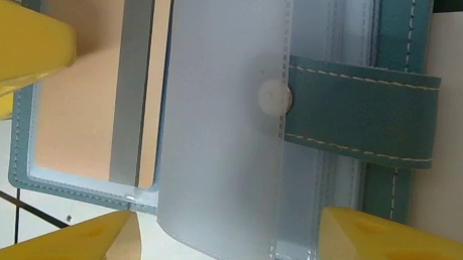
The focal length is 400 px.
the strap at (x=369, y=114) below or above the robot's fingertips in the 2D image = above
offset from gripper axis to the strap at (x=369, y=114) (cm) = right: 3.3, up: 2.4
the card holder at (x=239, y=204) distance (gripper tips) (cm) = 1.4
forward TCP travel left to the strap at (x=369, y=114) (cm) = 1.2
